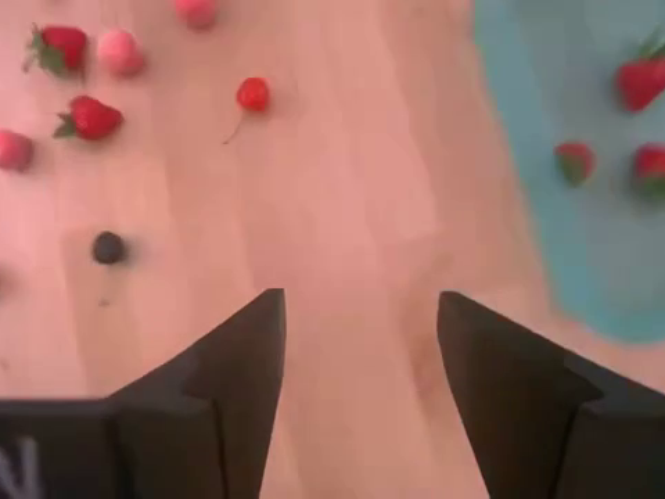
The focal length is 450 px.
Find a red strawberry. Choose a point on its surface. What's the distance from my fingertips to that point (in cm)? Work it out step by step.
Where the fingertips would meet: pixel (362, 326), depth ≈ 10.9 cm
Red strawberry: pixel (93, 118), depth ≈ 33.4 cm
Forward = object depth − fingertip depth = 33.4 − 10.9 = 22.5 cm
Right of the fingertips ≈ -17.9 cm
Down from the fingertips ≈ -11.7 cm
Straight-line distance = √(forward² + right² + down²) = √(22.5² + (-17.9)² + (-11.7)²) = 31.0 cm
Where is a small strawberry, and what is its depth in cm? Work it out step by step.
Location: (574, 153)
Edges: (567, 141), (586, 179)
Size in the image = √((586 − 567)² + (179 − 141)²) = 42 px
Real size ≈ 3.0 cm
Distance from the camera = focal length × real size ÷ size in the image = 450 × 3.0 ÷ 42 = 32.1 cm
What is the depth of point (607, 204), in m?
0.303
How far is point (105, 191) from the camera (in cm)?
34.8
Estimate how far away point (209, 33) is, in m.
0.355
